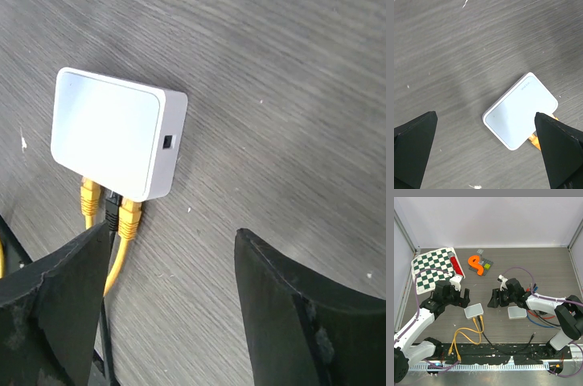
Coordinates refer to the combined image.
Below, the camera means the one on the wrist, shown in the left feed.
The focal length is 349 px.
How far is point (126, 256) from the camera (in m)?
0.263
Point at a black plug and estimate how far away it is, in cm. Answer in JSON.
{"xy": [110, 211], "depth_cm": 24.4}
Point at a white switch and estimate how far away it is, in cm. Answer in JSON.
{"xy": [113, 142], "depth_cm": 22.0}
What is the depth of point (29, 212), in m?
0.342
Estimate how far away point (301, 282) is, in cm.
8.4
